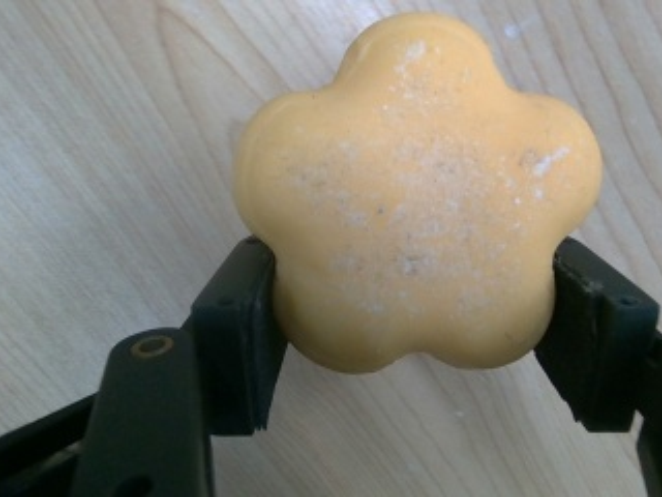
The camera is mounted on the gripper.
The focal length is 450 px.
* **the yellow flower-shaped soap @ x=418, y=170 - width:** 0.061 m
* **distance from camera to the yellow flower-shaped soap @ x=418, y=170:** 0.071 m
